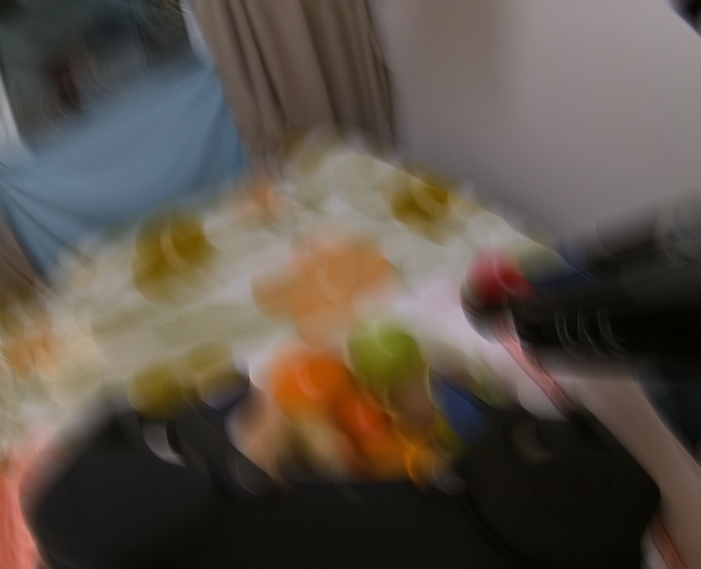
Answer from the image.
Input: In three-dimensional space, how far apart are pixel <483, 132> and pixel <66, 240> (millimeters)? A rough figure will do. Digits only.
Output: 1706
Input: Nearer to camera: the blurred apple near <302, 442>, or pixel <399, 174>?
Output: blurred apple near <302, 442>
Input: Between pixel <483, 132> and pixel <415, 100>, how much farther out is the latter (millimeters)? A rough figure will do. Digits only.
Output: 188
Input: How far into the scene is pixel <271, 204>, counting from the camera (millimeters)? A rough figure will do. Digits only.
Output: 959
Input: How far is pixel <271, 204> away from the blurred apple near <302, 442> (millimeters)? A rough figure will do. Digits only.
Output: 899
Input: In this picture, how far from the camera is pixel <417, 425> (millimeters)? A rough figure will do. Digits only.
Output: 206
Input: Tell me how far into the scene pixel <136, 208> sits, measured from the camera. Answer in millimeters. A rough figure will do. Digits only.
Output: 1152
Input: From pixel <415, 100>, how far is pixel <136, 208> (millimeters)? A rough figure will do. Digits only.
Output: 1220
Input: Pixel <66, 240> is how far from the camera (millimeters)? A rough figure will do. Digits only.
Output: 1050
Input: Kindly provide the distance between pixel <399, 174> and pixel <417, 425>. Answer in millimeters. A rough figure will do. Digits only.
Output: 837
